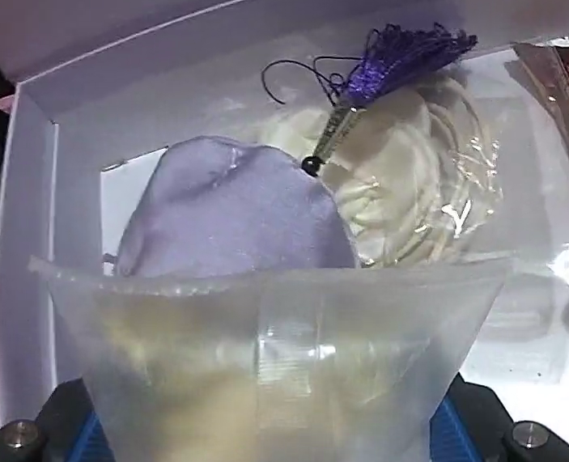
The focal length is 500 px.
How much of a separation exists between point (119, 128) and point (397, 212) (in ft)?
0.317

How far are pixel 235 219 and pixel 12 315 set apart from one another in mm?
60

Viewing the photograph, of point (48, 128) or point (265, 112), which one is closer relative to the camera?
point (48, 128)

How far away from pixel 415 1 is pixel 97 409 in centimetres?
14.4

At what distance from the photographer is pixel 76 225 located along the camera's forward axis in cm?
15.0

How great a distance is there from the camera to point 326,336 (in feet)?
0.266

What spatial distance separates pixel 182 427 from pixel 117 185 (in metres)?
0.117

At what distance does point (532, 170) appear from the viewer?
0.493 ft

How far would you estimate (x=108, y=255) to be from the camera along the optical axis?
16.3 cm

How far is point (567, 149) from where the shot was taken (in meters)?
0.150

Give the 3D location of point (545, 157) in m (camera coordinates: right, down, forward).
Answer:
(0.089, -0.024, 0.151)

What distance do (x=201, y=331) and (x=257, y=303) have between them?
0.011m

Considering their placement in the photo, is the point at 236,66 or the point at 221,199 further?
the point at 236,66

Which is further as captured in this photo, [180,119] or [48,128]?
[180,119]

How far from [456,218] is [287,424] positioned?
0.302 feet

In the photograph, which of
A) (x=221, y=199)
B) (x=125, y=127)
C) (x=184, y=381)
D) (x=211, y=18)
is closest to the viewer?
(x=184, y=381)

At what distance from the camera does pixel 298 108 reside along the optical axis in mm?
171

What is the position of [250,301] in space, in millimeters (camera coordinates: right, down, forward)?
(-6, 12, 81)

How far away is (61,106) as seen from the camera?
0.476 ft

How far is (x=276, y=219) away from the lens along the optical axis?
10.6cm

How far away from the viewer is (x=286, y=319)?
81 mm

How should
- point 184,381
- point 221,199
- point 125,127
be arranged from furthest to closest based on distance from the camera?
point 125,127 > point 221,199 > point 184,381

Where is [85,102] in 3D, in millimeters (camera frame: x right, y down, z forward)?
(-64, -41, 148)
